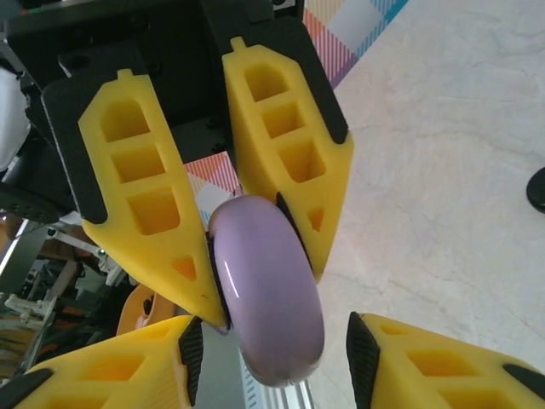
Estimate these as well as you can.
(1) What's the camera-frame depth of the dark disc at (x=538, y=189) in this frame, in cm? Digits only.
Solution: 29.7
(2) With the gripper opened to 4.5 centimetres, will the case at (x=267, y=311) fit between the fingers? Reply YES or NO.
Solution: YES
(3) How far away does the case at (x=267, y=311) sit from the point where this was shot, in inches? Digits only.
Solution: 2.6
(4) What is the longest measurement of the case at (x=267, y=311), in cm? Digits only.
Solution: 4.3
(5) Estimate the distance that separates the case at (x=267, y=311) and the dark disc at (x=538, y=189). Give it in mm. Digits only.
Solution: 336
